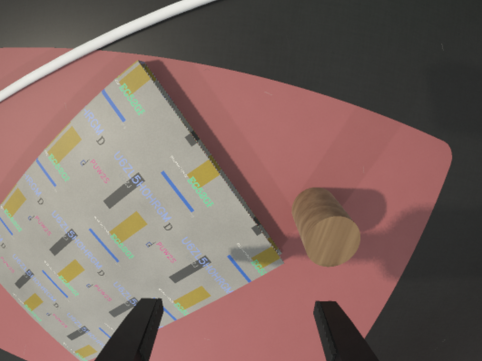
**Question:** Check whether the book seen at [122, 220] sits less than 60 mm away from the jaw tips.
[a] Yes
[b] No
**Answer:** [b] No

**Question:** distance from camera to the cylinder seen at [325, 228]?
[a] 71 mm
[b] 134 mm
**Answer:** [b] 134 mm

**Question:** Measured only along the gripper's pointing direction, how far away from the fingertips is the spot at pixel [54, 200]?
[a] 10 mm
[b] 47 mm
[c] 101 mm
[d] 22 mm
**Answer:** [b] 47 mm

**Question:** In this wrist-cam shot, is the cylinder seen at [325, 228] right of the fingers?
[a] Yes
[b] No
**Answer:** [a] Yes

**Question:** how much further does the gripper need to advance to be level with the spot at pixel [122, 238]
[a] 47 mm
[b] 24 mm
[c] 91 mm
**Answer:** [a] 47 mm

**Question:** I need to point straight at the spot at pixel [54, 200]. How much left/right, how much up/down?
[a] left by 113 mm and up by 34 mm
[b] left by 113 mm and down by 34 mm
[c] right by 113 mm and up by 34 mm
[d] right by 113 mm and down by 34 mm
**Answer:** [a] left by 113 mm and up by 34 mm

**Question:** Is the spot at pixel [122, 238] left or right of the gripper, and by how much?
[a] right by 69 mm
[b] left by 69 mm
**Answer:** [b] left by 69 mm

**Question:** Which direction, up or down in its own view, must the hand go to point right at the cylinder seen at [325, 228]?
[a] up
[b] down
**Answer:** [a] up

